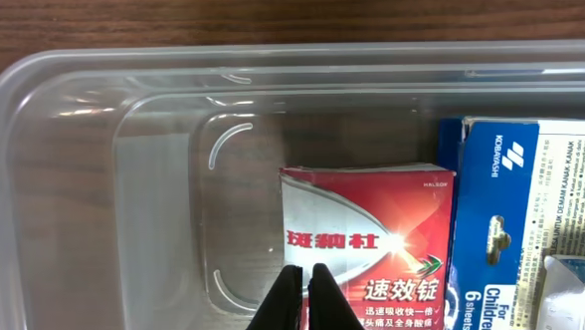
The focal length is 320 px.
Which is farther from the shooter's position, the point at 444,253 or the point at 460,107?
the point at 460,107

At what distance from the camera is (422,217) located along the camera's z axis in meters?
0.12

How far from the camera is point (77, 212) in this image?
6.81 inches

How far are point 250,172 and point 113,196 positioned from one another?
0.07 meters

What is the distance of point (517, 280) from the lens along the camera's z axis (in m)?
0.13

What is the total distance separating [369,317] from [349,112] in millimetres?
92

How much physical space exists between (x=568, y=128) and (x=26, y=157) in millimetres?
250

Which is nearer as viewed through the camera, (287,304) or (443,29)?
(287,304)

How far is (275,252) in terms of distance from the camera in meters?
0.17

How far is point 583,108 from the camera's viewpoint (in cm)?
15.3

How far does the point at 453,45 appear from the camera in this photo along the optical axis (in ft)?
0.50

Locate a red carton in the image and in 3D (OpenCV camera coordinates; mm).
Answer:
[377, 225], at (32, 23, 123)

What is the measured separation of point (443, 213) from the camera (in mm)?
122

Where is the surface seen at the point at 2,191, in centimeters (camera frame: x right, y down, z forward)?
(-15.2, 1.4, 17.1)

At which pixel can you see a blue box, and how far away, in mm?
[535, 205], 127 mm

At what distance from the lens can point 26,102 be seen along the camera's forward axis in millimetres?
165

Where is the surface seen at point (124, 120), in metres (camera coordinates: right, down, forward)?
(-0.084, -0.023, 0.164)

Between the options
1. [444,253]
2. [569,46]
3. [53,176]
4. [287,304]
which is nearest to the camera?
[287,304]

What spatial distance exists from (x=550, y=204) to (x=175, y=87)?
6.84 inches
